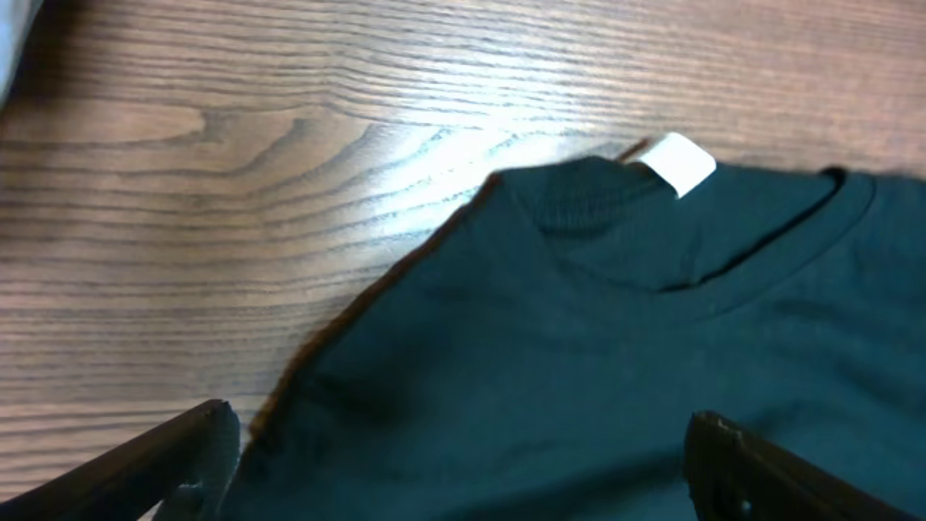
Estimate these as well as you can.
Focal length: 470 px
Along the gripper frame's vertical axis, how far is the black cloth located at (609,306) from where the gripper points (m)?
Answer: down by 0.050 m
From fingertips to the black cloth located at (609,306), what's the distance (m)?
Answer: ~0.156 m
